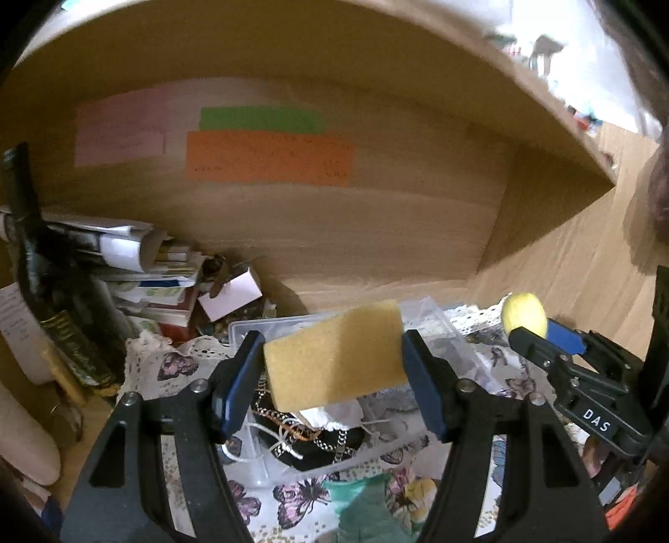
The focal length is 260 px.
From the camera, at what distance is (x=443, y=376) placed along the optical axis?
0.250 ft

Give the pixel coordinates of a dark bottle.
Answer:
[46,301]

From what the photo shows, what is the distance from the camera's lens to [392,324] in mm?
106

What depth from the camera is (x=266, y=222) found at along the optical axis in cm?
32.3

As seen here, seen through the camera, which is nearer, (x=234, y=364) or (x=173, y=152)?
(x=234, y=364)

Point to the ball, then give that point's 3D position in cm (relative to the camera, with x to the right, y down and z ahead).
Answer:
(525, 315), at (13.7, 3.2, 14.6)

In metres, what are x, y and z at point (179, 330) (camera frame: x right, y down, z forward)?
(-0.170, 0.065, 0.238)

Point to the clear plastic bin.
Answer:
[243,333]

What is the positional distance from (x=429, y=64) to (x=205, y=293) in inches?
11.98

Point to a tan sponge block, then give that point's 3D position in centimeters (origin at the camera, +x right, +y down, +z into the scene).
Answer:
(337, 355), at (0.1, 3.4, 9.9)

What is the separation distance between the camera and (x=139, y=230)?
0.180m

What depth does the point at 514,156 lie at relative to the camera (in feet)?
1.176

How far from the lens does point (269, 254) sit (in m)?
0.347

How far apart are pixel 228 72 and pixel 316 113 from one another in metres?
0.117

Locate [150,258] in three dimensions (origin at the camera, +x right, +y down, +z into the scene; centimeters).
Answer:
(-20.0, -1.4, 22.6)

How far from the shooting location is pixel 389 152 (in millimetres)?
316

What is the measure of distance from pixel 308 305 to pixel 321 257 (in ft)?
0.286

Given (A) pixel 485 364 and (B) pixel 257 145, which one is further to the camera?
(A) pixel 485 364

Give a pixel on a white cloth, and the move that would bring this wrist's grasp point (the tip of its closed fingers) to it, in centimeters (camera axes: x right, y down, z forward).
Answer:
[335,416], offset (0.0, 9.2, 6.8)

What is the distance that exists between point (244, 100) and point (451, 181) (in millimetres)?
322

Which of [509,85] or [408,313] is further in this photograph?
[408,313]

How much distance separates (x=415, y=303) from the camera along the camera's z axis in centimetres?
32.5
